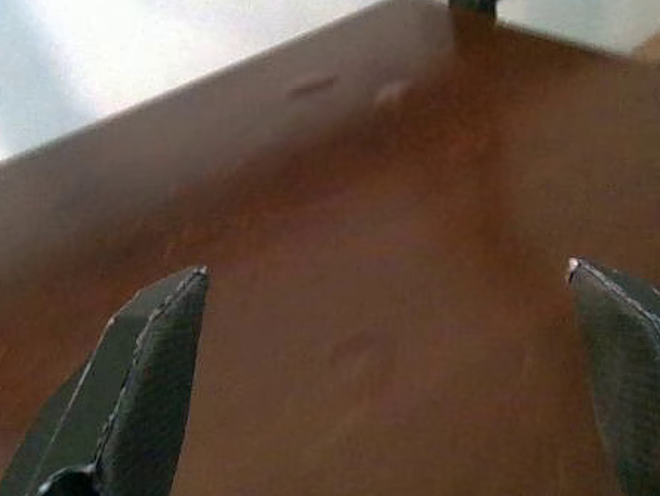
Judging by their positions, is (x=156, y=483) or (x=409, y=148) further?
(x=409, y=148)

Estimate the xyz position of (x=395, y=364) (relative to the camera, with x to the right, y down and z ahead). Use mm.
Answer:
(28, 49, 258)

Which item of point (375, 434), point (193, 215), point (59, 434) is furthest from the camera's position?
point (193, 215)

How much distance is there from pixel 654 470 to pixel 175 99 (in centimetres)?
53.0

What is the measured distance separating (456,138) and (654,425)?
1.049ft

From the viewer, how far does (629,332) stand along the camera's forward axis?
8.9 cm

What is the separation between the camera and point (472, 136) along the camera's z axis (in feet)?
1.249

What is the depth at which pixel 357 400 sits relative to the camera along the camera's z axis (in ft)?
0.818

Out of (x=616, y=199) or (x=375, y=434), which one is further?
(x=616, y=199)

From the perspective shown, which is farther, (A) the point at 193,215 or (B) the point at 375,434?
(A) the point at 193,215

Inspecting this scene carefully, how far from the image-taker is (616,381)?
0.093m

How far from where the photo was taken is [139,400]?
3.12 inches

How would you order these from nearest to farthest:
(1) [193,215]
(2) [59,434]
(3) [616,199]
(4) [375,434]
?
(2) [59,434], (4) [375,434], (3) [616,199], (1) [193,215]

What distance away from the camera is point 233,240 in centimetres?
35.4

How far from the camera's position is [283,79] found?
53.2 centimetres

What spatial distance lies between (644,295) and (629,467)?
0.081 feet

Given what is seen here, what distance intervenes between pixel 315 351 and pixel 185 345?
17.9 centimetres

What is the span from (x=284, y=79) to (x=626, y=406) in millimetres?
482

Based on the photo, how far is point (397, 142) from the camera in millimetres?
396

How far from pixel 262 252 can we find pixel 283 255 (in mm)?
14

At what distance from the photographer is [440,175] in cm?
35.4

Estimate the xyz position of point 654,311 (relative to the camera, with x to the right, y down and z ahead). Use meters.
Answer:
(0.047, 0.009, 0.087)

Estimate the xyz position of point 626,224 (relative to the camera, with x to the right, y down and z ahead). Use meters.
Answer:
(0.144, -0.012, 0.290)
